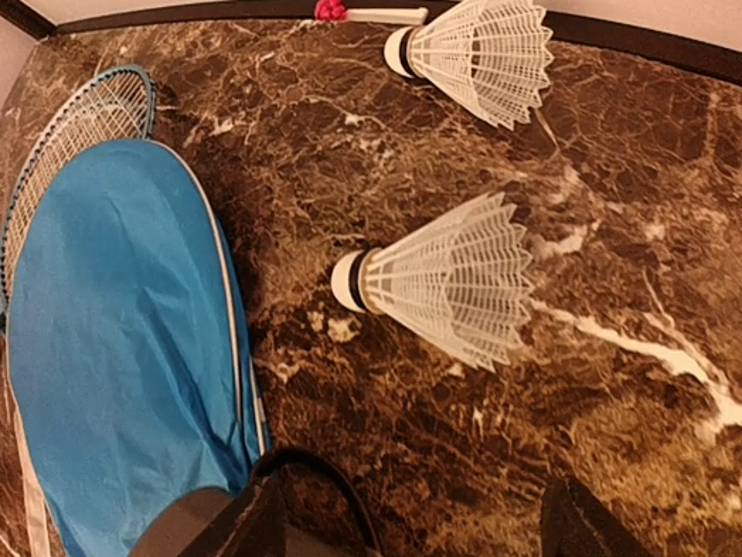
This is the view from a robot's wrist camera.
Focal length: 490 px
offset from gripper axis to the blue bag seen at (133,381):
Left: 14.4 centimetres / down: 6.4 centimetres.
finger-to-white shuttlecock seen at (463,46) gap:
15.9 centimetres.
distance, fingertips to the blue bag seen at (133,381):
18.9 centimetres.
